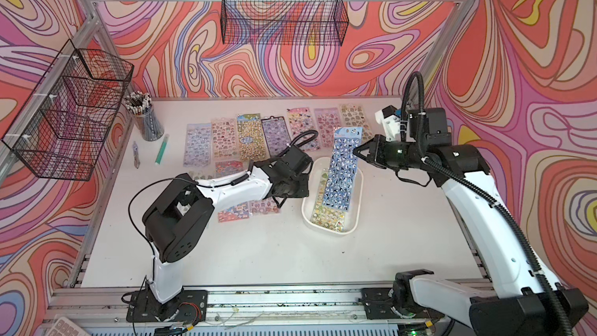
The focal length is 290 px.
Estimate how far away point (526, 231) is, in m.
0.733
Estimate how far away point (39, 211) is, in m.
0.735
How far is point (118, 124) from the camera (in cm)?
114.2
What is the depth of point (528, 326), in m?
0.369
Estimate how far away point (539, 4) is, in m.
0.689
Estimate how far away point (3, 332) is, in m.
0.622
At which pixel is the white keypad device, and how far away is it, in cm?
(62, 335), 69.3 cm
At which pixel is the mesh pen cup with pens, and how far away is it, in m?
(140, 105), 0.961 m
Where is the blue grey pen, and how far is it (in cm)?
(135, 147), 105.4 cm
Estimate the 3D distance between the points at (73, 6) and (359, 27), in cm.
93.0
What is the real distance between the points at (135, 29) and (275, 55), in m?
0.510
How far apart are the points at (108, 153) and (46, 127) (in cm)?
35.8
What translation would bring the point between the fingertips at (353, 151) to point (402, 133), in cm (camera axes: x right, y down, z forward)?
8.5, -4.9, -8.6
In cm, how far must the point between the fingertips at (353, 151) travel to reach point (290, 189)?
19.0
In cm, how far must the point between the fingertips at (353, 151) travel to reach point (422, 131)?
20.8
